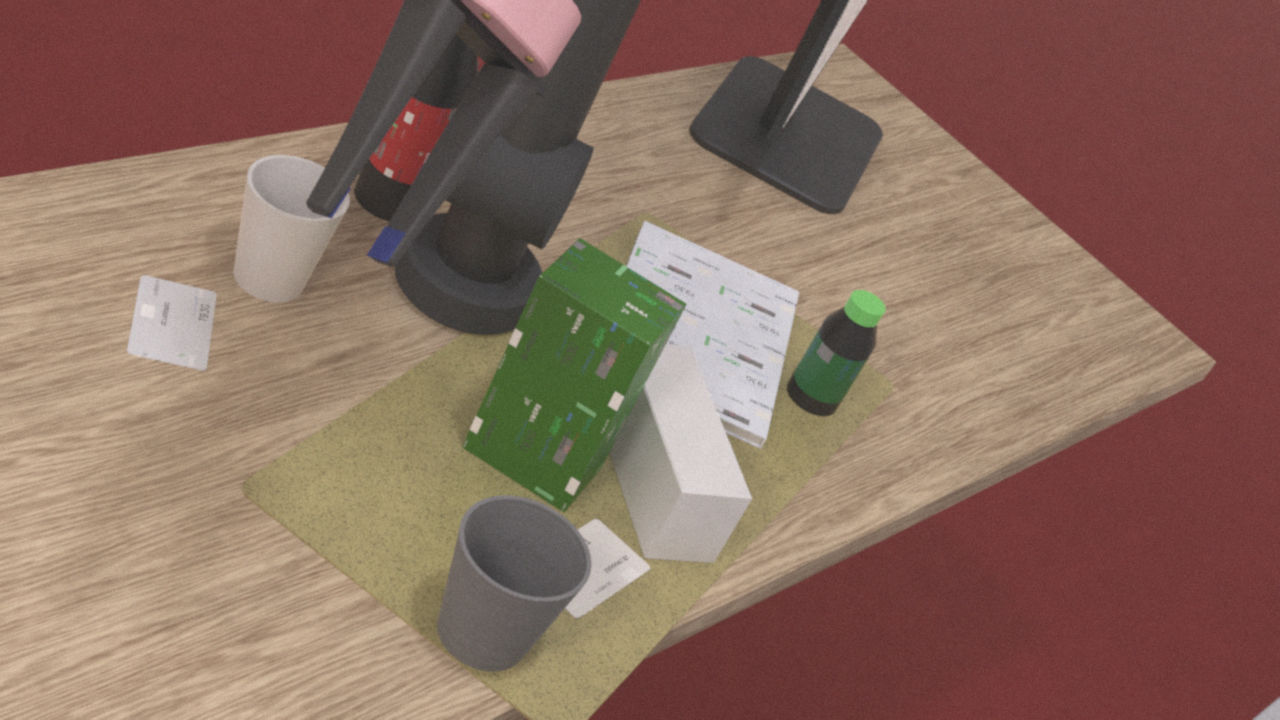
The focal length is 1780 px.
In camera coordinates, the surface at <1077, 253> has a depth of 185 cm.
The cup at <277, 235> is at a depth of 126 cm.
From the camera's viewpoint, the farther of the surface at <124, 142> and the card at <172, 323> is the surface at <124, 142>.
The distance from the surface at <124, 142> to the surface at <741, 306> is 133 cm.
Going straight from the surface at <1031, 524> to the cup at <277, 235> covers 169 cm.
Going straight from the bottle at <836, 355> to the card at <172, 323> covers 51 cm.
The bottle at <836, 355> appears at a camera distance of 142 cm.
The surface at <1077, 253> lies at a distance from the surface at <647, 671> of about 72 cm.
